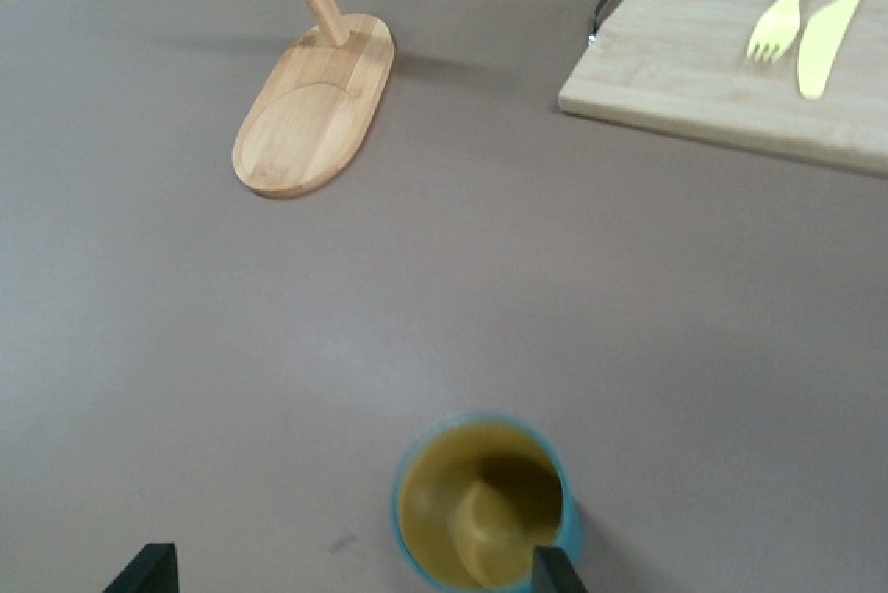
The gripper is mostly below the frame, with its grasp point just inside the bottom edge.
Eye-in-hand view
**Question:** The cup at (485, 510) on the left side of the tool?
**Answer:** no

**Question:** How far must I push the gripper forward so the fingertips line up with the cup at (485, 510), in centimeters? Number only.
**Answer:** 19.7

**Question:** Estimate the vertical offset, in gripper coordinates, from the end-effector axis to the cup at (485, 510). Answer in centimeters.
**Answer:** 5.0 down

